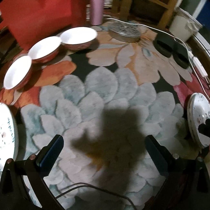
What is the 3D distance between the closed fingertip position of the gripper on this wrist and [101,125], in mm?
79

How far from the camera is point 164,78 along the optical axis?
0.276 metres

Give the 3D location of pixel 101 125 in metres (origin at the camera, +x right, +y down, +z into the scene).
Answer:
(-0.007, 0.044, 0.208)

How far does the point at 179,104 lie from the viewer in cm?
25.1

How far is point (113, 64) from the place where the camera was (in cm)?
26.8

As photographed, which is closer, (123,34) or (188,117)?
(188,117)

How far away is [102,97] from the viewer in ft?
0.756

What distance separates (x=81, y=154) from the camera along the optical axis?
18.3 centimetres

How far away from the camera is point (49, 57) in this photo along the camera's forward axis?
220 millimetres

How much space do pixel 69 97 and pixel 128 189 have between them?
25.7cm

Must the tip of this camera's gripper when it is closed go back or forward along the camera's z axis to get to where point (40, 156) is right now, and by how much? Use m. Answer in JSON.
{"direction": "back", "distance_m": 0.065}

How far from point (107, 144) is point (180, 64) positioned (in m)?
0.431

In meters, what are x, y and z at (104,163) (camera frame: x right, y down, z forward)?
(-0.002, 0.121, 0.180)

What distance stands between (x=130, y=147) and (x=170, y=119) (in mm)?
139

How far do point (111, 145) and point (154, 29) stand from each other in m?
0.649

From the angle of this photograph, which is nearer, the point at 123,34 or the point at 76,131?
the point at 76,131

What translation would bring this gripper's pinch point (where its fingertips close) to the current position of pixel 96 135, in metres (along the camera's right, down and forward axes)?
(-0.017, 0.025, 0.071)

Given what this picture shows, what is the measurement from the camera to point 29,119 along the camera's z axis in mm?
191

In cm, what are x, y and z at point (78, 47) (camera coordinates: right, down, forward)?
(-7.5, -16.4, 24.1)

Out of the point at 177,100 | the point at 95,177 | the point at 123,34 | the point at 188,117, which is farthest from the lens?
the point at 123,34

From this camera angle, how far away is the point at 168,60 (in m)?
0.319

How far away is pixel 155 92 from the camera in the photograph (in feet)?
0.828

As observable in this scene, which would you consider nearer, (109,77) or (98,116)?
(98,116)

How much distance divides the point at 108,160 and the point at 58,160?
10.6 cm

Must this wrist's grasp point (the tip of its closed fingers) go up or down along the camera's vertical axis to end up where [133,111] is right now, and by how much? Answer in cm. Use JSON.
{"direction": "up", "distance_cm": 2.3}

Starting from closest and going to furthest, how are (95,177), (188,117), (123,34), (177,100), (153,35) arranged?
1. (95,177)
2. (188,117)
3. (177,100)
4. (123,34)
5. (153,35)

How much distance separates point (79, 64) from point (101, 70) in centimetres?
6.3
